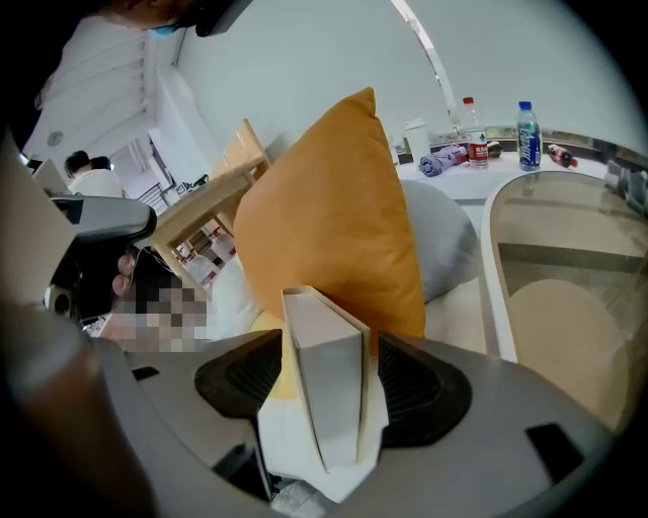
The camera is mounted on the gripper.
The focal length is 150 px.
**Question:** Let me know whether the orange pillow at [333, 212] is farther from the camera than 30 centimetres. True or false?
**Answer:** False

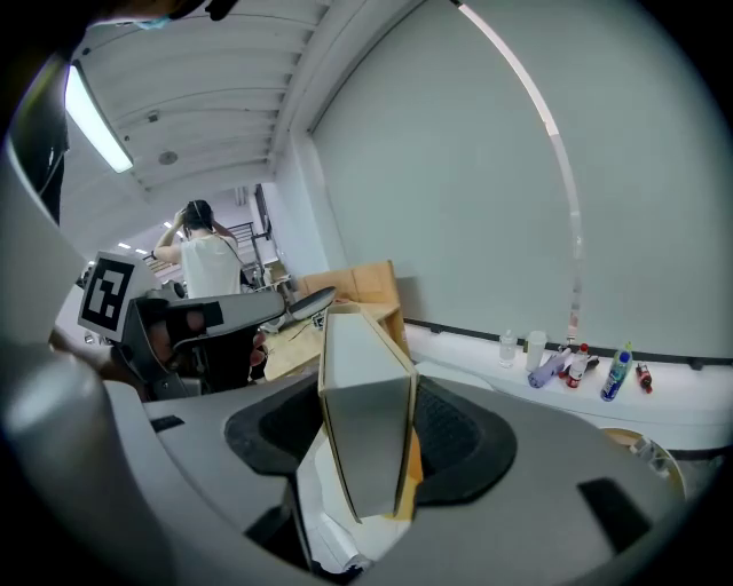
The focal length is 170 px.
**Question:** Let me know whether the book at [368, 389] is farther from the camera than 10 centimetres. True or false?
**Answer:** False

